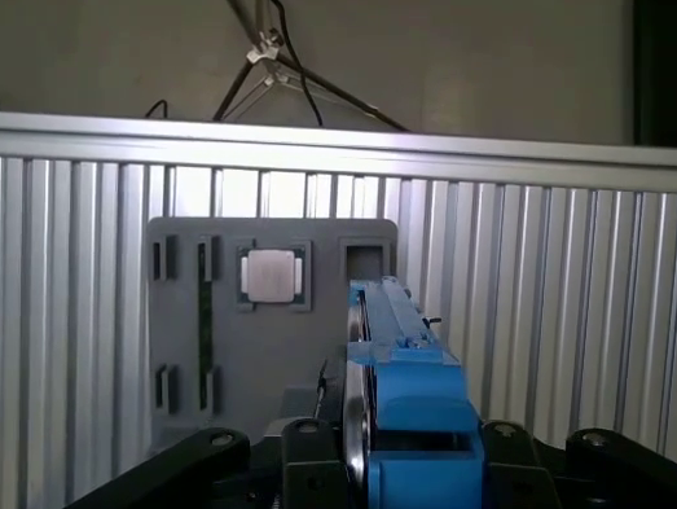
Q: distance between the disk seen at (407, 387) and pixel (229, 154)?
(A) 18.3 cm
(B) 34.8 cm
B
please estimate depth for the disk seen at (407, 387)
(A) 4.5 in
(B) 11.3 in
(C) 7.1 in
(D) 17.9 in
A
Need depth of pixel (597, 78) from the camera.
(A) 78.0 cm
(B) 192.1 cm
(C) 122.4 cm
C
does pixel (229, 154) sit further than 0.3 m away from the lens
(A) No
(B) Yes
B
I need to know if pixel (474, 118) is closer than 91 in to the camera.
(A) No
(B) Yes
B
